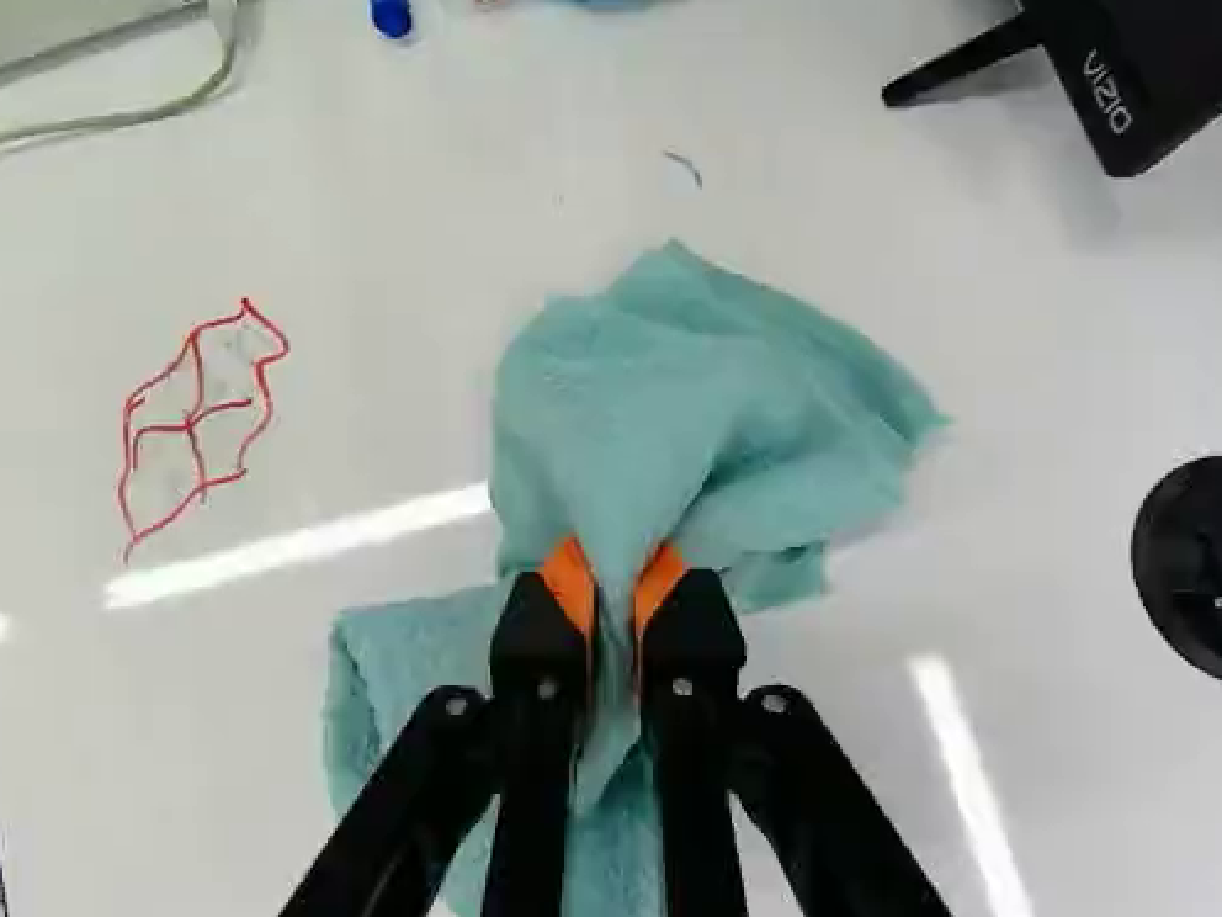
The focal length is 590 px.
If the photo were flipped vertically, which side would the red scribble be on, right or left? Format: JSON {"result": "left"}
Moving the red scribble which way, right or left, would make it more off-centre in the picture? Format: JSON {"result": "left"}
